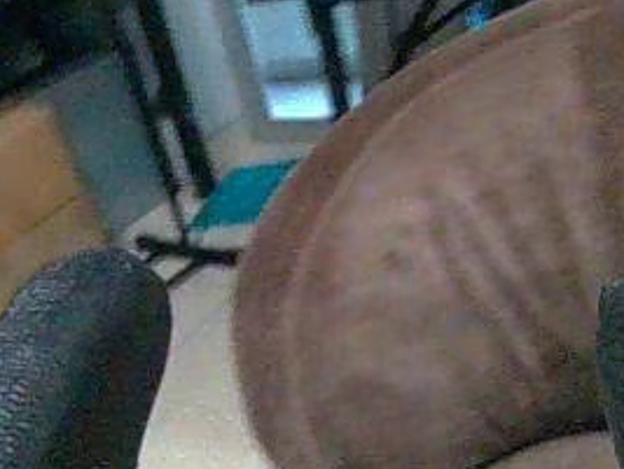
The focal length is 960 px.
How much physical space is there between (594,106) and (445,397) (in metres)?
0.264

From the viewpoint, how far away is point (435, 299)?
76.4 cm

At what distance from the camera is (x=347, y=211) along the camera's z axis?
0.762 metres

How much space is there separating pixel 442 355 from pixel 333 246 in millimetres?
127

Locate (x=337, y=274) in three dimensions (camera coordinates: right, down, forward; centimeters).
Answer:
(2.0, 3.1, 74.9)

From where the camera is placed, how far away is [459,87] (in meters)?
0.790

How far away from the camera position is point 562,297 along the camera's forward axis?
2.546 feet

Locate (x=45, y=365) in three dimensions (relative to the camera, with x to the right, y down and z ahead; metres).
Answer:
(-0.021, 0.010, 0.074)

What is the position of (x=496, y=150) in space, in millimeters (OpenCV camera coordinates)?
(149, -68, 771)

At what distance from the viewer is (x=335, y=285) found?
747mm

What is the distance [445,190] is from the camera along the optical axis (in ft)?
2.517

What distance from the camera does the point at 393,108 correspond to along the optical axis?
803 millimetres

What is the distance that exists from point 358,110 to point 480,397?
0.264m

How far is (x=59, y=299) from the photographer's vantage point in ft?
0.276

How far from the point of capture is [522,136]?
30.34 inches
